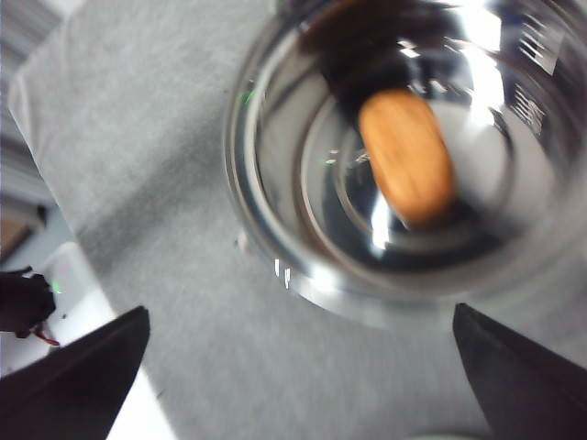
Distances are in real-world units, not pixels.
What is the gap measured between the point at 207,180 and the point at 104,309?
180mm

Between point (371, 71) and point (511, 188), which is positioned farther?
point (371, 71)

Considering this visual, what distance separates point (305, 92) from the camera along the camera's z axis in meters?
0.314

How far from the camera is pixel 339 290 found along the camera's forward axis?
0.226 m

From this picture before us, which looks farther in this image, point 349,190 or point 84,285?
point 84,285

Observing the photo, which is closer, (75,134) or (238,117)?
(238,117)

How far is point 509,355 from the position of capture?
0.279 ft

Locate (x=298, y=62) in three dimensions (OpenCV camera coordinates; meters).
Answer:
(-0.002, -0.113, 0.302)

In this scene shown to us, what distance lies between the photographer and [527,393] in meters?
0.080

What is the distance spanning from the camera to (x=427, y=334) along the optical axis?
0.326 metres

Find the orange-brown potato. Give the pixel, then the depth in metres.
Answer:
(406, 156), 0.269 metres

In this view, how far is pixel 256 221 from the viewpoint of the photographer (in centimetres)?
26.1

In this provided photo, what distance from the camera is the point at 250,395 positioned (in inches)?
14.41

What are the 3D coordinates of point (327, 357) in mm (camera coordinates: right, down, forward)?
(22, 117, 350)

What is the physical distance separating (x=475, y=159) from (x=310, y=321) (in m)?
0.192

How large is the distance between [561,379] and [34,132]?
0.674 meters

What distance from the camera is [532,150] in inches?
11.55

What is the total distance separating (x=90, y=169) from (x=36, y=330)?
199 mm
